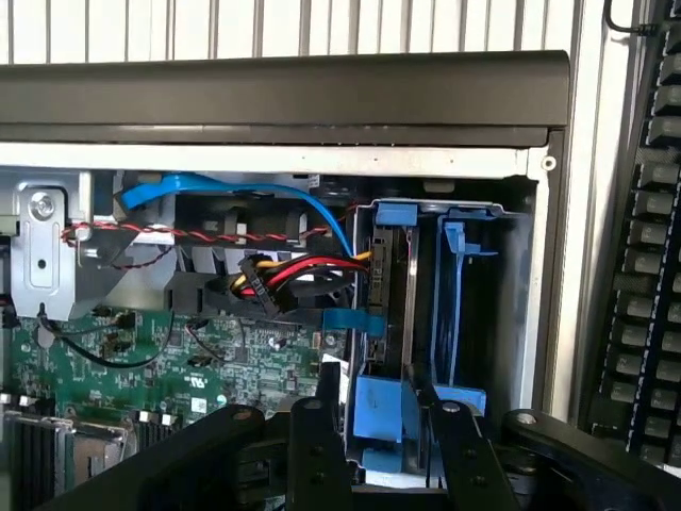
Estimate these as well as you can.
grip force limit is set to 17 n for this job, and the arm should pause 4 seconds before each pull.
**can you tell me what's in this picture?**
an open computer case seen from above, with a green circuit board, coloured cables and blue plastic drive holders inside, a black gripper at the bottom and a keyboard off to the right.

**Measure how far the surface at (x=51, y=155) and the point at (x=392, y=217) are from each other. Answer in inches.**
6.1 inches

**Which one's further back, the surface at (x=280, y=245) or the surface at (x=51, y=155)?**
the surface at (x=280, y=245)

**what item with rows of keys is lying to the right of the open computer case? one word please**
keyboard

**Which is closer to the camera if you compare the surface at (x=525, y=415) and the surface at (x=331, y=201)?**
the surface at (x=525, y=415)

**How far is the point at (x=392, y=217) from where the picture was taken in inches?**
6.7 inches

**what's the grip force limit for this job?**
the grip force limit is 17 n.

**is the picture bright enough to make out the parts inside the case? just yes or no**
yes

